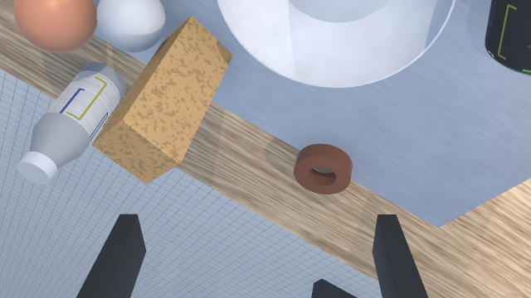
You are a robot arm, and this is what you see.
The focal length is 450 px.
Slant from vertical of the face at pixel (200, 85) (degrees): 0
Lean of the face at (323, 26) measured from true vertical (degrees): 46
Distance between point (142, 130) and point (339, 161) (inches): 9
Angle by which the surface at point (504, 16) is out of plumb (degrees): 31
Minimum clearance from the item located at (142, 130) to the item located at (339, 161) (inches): 5
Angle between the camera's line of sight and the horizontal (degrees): 42
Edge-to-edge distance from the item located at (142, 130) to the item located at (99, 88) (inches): 3
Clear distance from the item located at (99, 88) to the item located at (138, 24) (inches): 3
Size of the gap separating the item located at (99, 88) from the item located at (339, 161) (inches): 8
